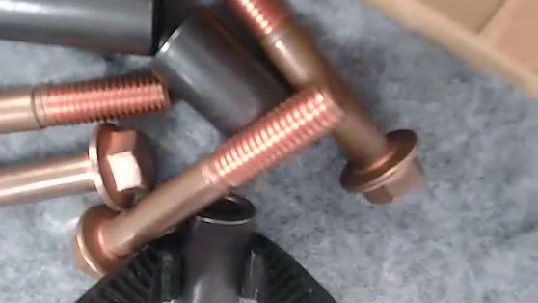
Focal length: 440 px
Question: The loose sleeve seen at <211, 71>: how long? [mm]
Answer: approx. 26 millimetres

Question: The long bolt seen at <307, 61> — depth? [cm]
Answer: approx. 10.2 centimetres

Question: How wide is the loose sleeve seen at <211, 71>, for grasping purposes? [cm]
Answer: approx. 1.8 centimetres

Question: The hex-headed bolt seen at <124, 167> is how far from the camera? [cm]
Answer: approx. 10.8 centimetres

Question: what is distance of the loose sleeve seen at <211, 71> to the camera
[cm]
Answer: approx. 9.6 centimetres

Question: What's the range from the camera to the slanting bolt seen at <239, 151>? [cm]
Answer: approx. 9.7 centimetres

